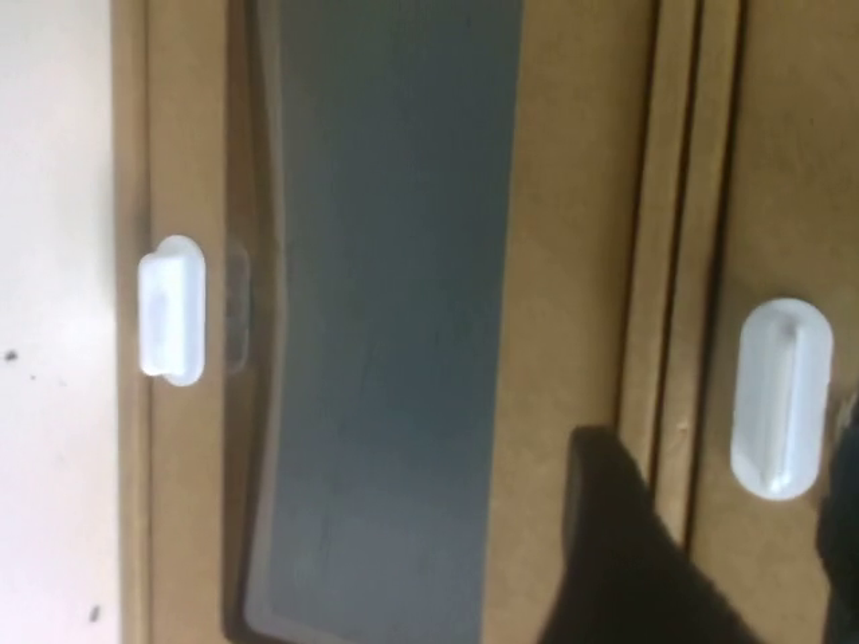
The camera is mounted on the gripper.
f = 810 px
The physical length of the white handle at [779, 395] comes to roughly 39 mm.
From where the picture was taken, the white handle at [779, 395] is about 152 mm away.
